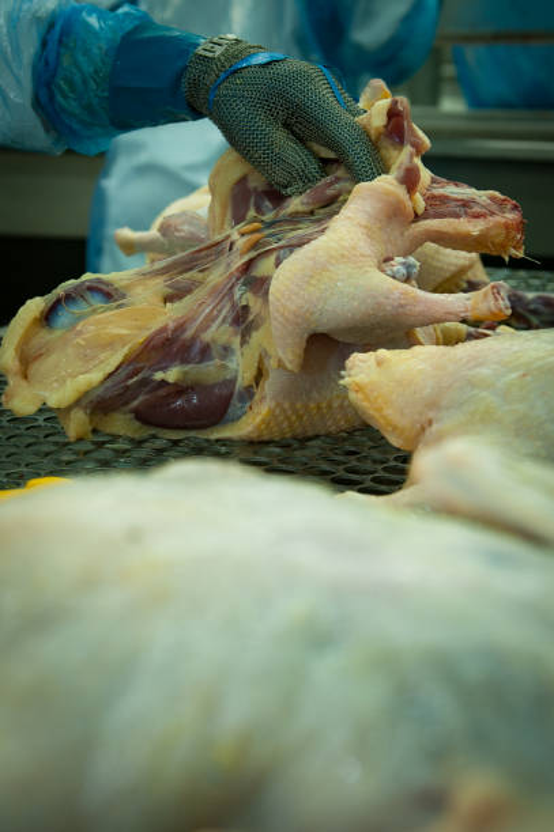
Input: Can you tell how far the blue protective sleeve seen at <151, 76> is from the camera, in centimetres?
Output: 119.8 cm, roughly.
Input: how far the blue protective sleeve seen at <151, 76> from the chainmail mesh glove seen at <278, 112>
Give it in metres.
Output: ~0.160 m
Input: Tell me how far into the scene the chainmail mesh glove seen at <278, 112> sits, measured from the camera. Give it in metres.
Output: Around 1.099 m.
